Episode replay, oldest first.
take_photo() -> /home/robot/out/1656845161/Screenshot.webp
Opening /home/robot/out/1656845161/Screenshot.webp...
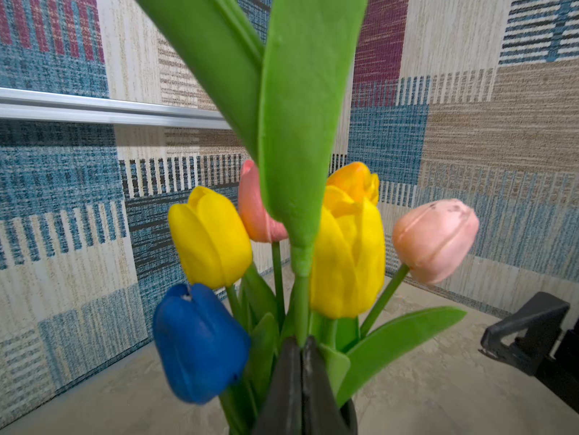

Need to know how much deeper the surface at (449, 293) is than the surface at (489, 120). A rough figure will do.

14 cm

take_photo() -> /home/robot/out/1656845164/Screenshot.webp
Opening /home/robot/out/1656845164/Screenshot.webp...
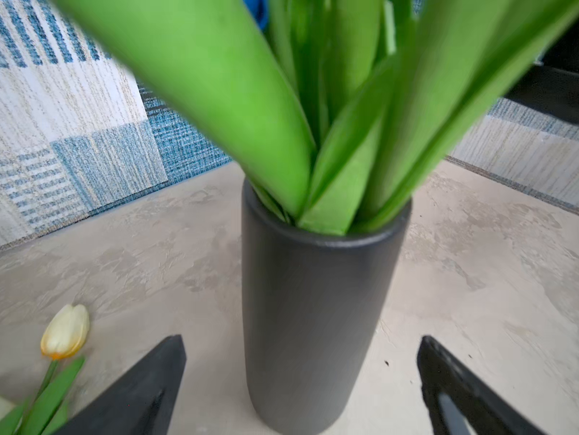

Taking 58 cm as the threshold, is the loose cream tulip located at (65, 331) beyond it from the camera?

no

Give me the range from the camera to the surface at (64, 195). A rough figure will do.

38 cm

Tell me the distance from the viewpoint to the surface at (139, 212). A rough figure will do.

40 cm

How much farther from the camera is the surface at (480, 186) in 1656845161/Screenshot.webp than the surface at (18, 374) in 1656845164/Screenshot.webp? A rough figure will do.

31 cm

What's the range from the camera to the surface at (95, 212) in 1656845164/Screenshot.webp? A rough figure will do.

42 cm

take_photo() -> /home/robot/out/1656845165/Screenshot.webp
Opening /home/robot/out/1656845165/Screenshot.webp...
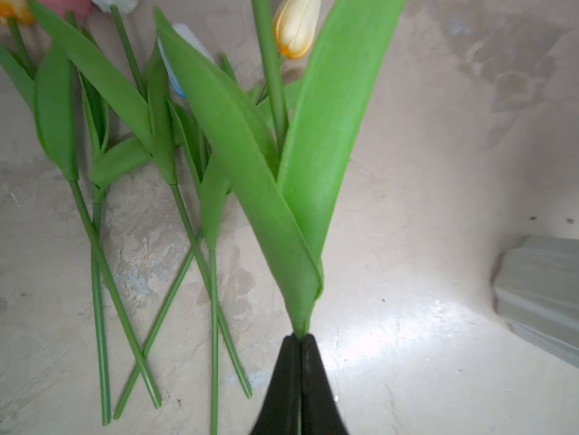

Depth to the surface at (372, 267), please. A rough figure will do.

20 cm

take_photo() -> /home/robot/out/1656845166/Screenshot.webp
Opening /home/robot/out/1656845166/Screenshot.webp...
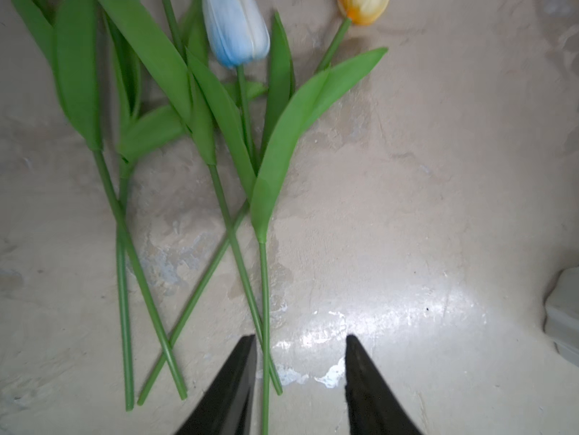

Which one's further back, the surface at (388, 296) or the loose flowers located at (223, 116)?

the surface at (388, 296)

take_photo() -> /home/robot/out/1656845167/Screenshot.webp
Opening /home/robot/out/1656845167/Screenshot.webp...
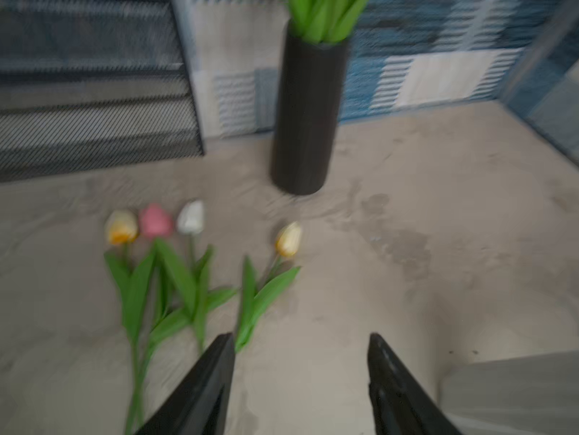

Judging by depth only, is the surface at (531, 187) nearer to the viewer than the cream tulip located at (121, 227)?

no

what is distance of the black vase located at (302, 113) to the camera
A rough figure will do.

28 cm

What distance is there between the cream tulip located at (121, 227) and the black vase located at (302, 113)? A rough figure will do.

26 cm

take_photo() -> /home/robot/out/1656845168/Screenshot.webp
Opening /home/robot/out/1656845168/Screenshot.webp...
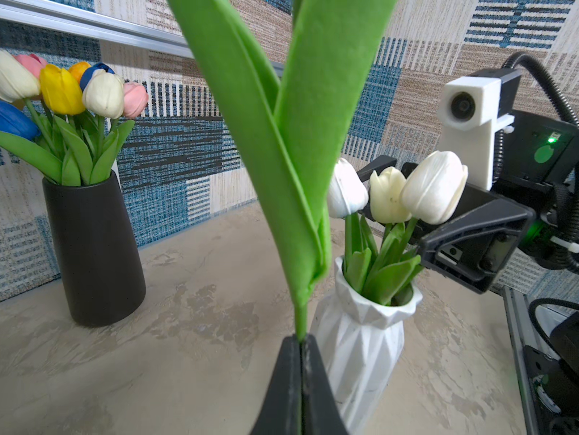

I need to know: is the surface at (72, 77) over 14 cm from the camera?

yes

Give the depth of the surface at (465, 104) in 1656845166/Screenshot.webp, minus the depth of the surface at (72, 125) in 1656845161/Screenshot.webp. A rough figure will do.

-18 cm

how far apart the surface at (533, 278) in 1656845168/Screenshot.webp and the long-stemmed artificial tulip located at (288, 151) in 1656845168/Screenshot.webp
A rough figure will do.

84 cm

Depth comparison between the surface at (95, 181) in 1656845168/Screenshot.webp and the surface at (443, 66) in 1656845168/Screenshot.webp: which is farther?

the surface at (443, 66) in 1656845168/Screenshot.webp

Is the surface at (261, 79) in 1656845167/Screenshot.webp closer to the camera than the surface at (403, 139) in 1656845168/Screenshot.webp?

yes

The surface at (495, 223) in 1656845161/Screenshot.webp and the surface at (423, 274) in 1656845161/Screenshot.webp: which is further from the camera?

the surface at (495, 223) in 1656845161/Screenshot.webp

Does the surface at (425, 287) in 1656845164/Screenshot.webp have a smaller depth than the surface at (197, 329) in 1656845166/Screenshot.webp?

no

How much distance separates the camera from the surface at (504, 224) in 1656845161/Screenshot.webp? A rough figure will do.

54 cm

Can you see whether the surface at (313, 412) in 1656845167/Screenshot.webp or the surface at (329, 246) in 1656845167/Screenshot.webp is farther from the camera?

the surface at (329, 246) in 1656845167/Screenshot.webp

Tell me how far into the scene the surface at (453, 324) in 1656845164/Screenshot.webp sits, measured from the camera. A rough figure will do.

28 cm

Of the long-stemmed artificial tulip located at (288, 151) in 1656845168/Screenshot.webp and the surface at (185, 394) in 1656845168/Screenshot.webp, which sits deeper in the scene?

the surface at (185, 394) in 1656845168/Screenshot.webp

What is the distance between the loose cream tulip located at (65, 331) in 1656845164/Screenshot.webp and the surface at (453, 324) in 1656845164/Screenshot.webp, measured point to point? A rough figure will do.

41 cm

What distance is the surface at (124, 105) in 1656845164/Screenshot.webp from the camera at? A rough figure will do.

38 cm

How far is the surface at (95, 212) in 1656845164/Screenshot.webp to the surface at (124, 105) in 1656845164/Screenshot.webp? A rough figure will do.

17 cm

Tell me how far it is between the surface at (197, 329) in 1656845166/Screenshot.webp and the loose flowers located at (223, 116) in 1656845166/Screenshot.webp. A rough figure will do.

14 cm

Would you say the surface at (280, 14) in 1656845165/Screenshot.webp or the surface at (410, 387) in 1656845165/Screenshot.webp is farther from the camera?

the surface at (410, 387) in 1656845165/Screenshot.webp

